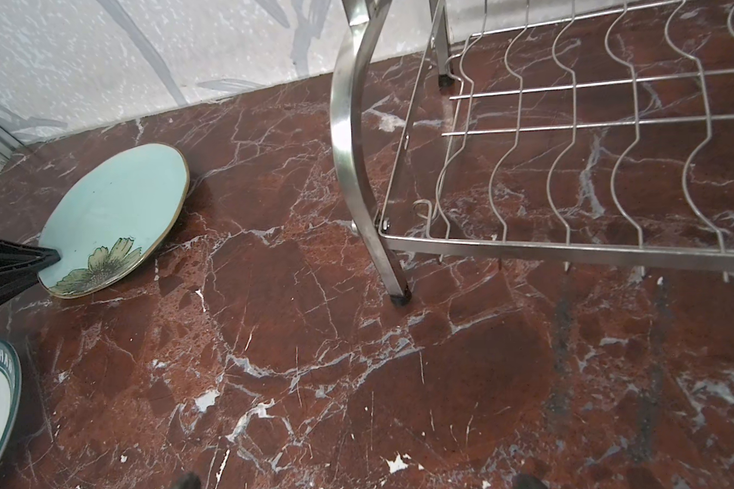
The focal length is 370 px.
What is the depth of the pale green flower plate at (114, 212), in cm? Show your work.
Real span ~ 19.9 cm
Opposite edges: (38, 275), (187, 165)
Apparent span = sqrt((187 - 38)**2 + (275 - 165)**2) = 185 px
Depth = focal length * real span / apparent span = 370 * 19.9 / 185 = 39.8 cm
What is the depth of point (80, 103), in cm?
58.9
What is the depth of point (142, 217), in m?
0.421
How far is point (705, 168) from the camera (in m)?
0.252
